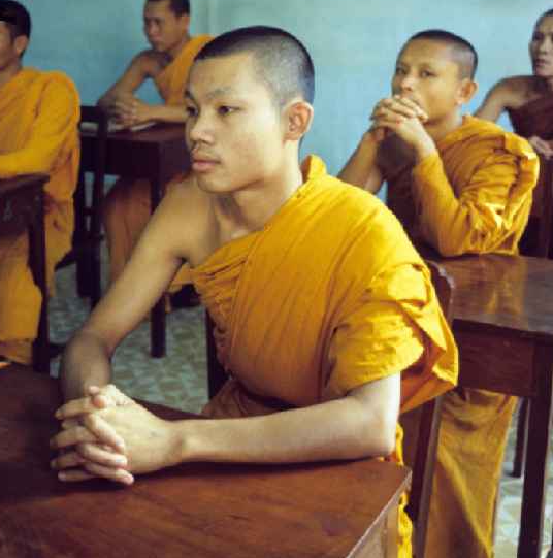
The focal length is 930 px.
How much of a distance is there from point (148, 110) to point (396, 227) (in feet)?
9.13

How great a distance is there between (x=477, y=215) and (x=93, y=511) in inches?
56.9

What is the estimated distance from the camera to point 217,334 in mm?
1752

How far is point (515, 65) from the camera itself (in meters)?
5.11

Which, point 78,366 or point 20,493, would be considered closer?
point 20,493

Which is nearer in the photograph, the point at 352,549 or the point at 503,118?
the point at 352,549

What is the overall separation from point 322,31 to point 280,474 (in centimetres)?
455

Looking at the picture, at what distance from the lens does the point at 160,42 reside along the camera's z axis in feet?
15.8

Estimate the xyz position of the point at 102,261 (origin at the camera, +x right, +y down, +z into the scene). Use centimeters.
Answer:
(-97, -10, 518)

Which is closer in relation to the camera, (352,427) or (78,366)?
(352,427)

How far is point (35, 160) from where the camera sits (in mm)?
3385

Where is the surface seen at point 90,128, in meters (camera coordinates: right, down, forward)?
(-0.86, -0.70, 4.29)

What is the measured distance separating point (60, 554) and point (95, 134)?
10.3 feet

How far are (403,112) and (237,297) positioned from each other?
1.03 meters

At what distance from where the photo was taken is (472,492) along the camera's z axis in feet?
7.57

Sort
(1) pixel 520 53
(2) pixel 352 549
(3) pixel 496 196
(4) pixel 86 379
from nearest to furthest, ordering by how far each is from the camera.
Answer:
(2) pixel 352 549 → (4) pixel 86 379 → (3) pixel 496 196 → (1) pixel 520 53

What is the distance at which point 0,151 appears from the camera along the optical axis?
11.8ft

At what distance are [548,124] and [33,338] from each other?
2.36 meters

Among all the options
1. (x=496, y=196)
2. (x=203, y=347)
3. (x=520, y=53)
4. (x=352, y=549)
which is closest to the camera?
(x=352, y=549)

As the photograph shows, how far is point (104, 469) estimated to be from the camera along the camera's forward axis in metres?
1.20

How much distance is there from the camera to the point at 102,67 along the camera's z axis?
604 centimetres

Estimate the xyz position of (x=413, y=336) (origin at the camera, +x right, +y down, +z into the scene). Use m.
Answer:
(0.21, 0.09, 1.44)

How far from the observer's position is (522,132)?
4.19 meters
